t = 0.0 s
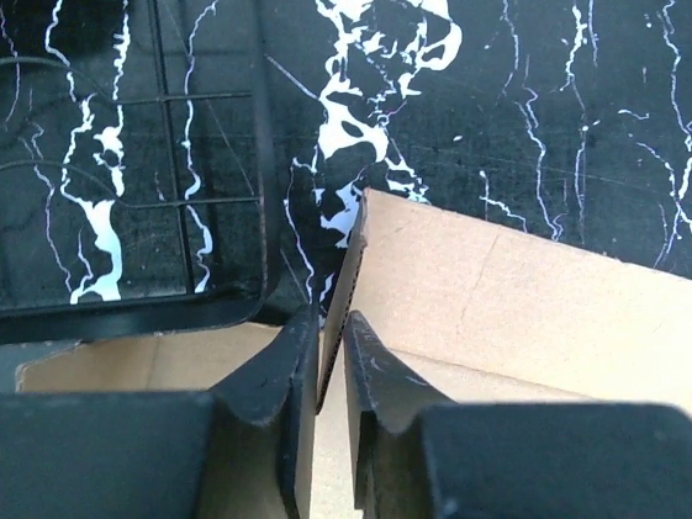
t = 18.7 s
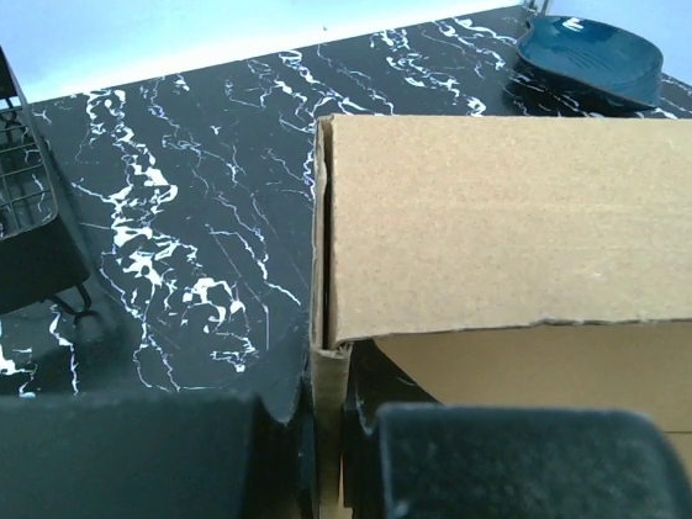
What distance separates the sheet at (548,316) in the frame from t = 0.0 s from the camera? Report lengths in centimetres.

19.6 cm

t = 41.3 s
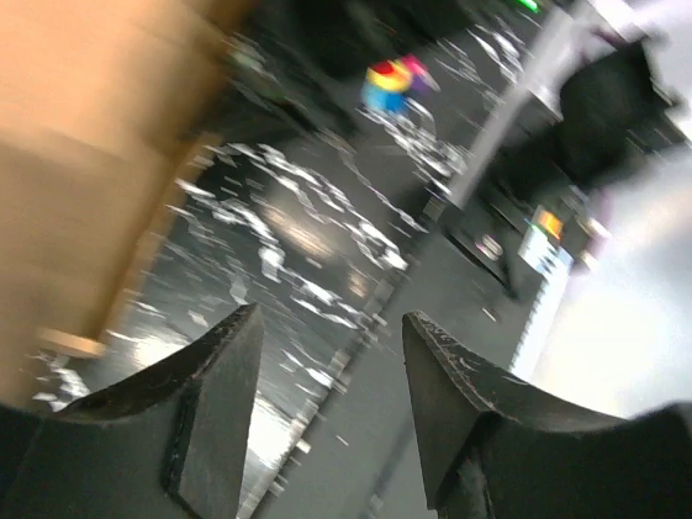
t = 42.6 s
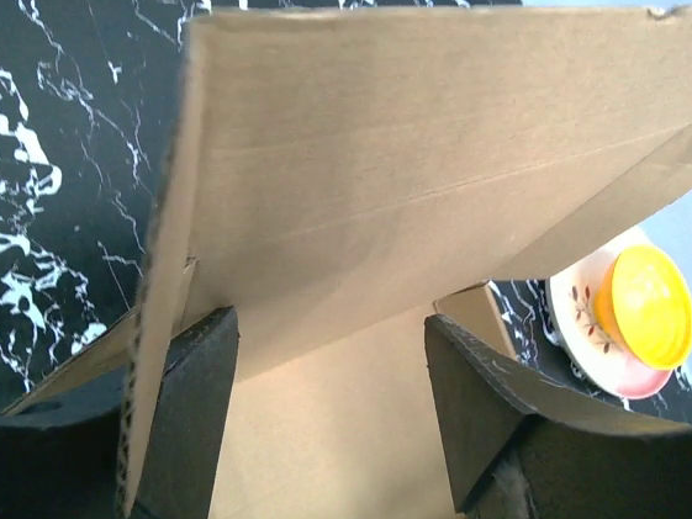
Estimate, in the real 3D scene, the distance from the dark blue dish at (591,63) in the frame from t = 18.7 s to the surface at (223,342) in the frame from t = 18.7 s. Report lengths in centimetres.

48.5 cm

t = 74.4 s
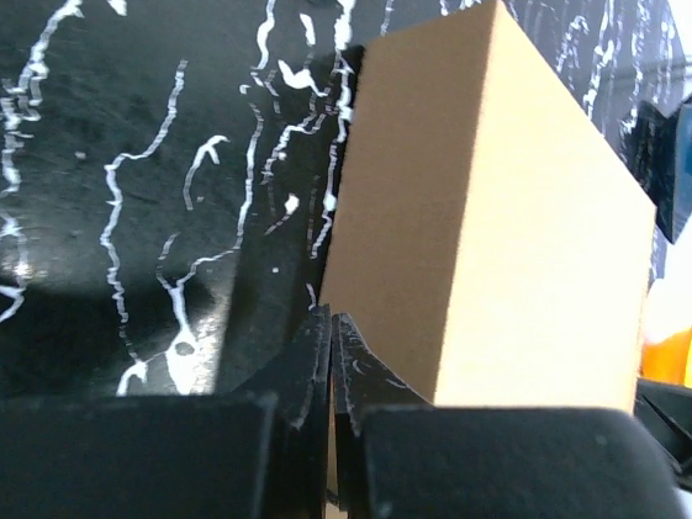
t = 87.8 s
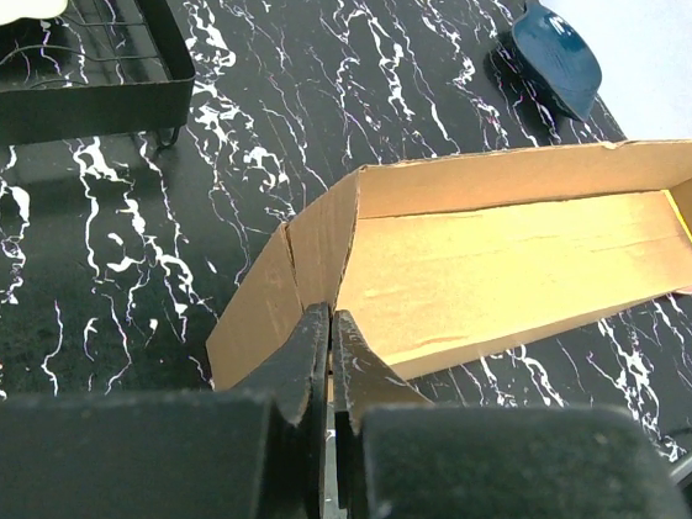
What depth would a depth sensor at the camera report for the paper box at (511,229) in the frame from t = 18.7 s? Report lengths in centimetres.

8.4 cm

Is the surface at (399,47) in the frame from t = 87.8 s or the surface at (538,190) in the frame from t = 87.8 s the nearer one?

the surface at (538,190) in the frame from t = 87.8 s

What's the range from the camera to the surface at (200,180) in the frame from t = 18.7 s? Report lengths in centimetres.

40.1 cm

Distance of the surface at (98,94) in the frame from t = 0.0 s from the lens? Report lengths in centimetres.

18.2 cm

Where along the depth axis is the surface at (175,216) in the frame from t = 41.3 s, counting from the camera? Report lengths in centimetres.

30.0 cm

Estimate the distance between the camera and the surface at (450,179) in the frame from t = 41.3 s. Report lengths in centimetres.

40.9 cm

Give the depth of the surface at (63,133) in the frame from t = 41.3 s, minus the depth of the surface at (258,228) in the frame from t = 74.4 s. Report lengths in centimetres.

11.0 cm

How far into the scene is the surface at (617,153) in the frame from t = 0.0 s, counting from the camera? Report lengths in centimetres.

20.0 cm

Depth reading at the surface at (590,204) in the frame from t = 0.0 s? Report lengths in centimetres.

20.0 cm

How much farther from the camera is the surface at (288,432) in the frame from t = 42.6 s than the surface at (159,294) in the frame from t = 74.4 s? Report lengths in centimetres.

20.0 cm

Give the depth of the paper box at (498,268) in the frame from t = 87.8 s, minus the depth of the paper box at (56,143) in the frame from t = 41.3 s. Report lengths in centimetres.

-6.5 cm

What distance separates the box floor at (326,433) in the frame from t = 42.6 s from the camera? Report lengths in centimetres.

35.9 cm

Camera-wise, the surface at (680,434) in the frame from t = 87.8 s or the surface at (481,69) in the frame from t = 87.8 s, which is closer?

the surface at (680,434) in the frame from t = 87.8 s

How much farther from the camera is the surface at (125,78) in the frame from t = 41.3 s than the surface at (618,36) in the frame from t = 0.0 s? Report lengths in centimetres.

11.0 cm

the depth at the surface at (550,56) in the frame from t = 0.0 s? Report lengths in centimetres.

19.6 cm

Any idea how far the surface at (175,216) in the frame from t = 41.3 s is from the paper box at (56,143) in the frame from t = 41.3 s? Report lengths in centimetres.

7.9 cm

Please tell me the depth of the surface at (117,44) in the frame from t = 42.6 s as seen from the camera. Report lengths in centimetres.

36.0 cm

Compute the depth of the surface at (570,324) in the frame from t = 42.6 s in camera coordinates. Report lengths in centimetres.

49.1 cm

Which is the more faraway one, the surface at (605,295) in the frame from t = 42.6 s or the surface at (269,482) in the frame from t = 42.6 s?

the surface at (605,295) in the frame from t = 42.6 s

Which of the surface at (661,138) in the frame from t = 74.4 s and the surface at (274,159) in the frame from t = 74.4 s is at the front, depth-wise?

the surface at (274,159) in the frame from t = 74.4 s

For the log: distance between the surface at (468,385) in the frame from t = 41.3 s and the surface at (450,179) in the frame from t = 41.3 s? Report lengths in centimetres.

33.7 cm

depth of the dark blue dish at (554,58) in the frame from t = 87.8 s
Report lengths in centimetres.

68.1 cm

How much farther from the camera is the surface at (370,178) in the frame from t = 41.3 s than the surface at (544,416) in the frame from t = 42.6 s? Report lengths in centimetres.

30.0 cm

